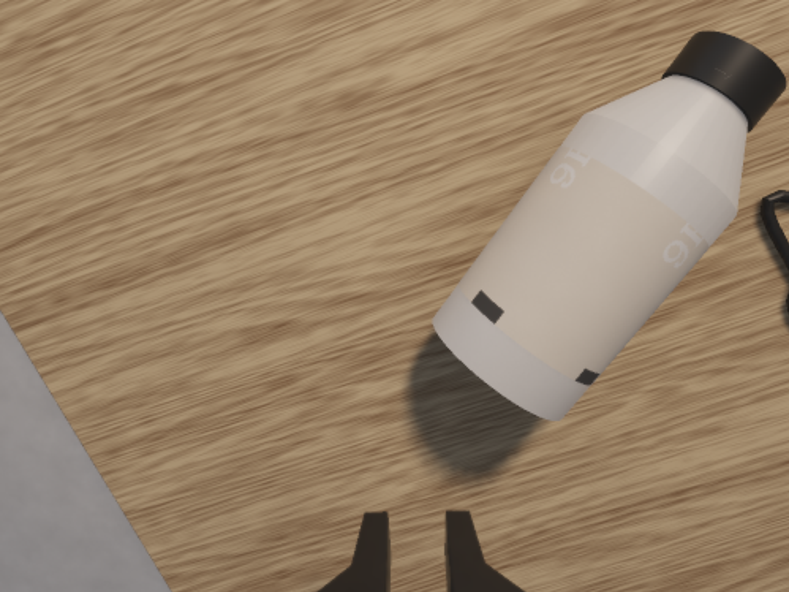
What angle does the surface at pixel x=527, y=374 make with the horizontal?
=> about 4°
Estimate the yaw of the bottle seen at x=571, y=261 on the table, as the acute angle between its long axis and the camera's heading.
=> about 32°
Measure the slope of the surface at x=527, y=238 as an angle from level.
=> about 58°
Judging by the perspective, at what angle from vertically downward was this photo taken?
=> about 16°
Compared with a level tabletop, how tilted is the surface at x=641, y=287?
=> about 19°
